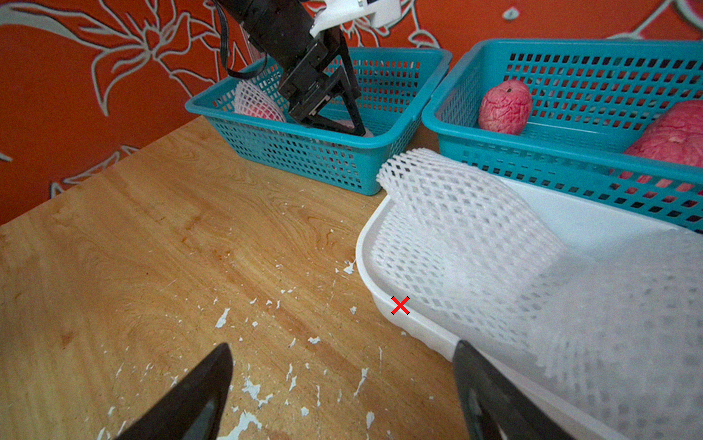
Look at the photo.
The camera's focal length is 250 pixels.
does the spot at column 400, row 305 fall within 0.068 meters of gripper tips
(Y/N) N
